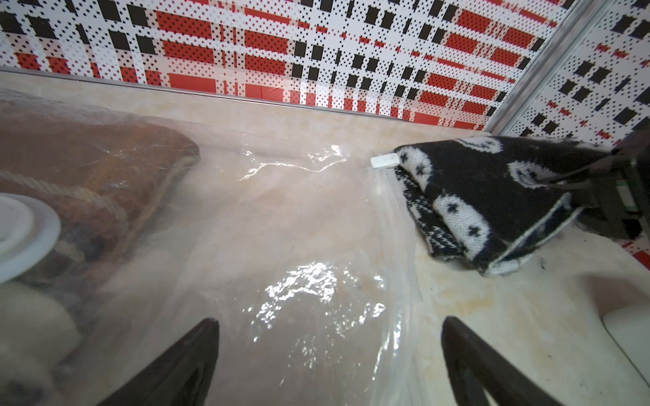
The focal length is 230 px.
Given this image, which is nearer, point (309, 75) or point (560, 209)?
point (560, 209)

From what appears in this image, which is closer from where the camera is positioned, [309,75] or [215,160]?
[215,160]

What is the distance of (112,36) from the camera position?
1.049 ft

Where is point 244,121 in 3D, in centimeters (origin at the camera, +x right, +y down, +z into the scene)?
(-11.8, -10.6, 32.6)

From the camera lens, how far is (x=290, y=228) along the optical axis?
0.223 metres

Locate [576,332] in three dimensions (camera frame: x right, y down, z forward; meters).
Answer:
(0.246, 0.122, 0.224)

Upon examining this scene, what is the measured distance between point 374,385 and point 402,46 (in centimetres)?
49.3

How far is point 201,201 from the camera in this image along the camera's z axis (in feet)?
0.717

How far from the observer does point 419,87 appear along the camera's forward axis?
0.497 meters

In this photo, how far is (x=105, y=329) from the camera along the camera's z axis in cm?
14.0

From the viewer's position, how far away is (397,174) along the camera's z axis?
1.037ft

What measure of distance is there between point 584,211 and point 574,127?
0.371 metres

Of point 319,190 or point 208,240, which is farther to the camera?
point 319,190

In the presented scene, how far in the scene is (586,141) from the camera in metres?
0.449

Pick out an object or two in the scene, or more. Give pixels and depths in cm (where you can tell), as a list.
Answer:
- white slider (384, 161): 30.5 cm
- valve (21, 232)

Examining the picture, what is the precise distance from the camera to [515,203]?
0.228 m

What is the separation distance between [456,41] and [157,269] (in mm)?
583

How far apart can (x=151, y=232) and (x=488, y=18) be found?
2.036ft
